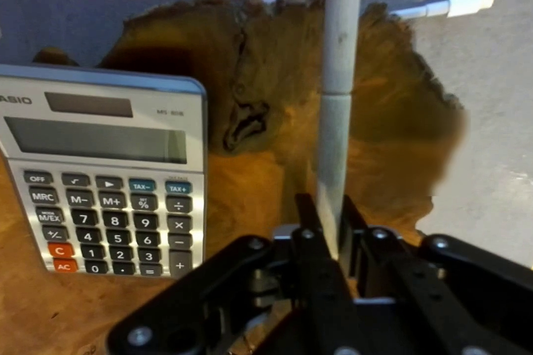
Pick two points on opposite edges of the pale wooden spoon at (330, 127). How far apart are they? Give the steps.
Actual size ~ 1.1 cm
Opposite edges: (319, 127), (348, 129)
Size in the image = sqrt((348 - 319)**2 + (129 - 127)**2) = 29 px
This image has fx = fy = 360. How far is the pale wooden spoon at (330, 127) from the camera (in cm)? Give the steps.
Distance from the camera = focal length * actual size / size in the image = 360 * 1.1 / 29 = 13.7 cm
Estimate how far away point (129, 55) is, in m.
0.15
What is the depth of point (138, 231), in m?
0.21
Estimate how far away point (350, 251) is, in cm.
14.0
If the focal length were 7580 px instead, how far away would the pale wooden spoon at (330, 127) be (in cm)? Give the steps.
Distance from the camera = focal length * actual size / size in the image = 7580 * 1.1 / 29 = 287.5 cm
